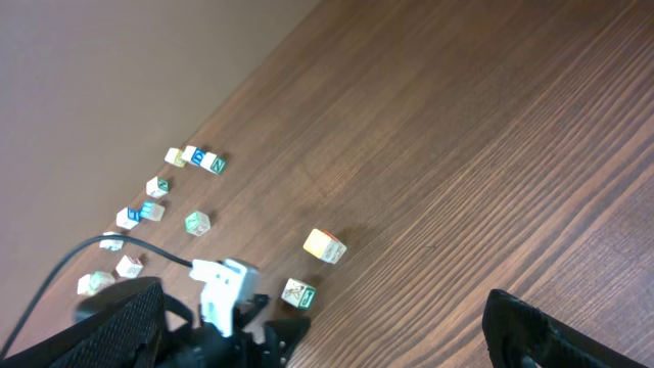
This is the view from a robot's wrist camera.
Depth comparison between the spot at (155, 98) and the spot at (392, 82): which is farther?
spot at (155, 98)
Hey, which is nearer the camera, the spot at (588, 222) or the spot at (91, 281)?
spot at (588, 222)
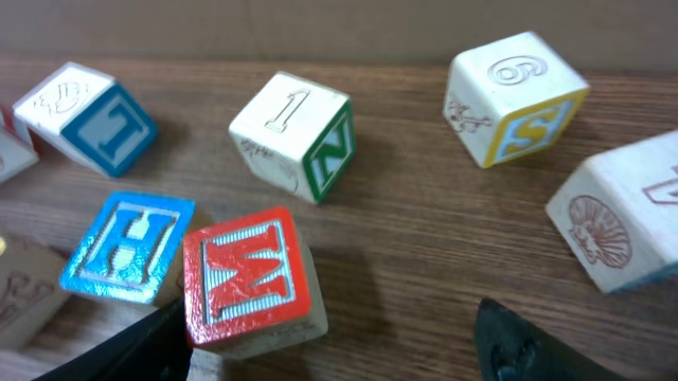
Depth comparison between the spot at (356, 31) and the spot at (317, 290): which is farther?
spot at (356, 31)
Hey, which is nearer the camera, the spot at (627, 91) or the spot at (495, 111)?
spot at (495, 111)
